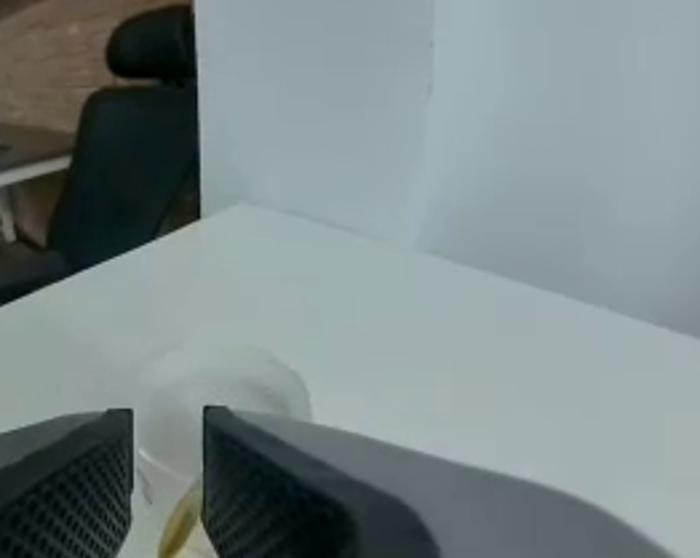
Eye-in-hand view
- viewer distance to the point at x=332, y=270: 20 inches
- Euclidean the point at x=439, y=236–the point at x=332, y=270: 7 inches
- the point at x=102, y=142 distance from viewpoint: 32 inches
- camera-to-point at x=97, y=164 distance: 32 inches
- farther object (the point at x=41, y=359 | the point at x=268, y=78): the point at x=268, y=78
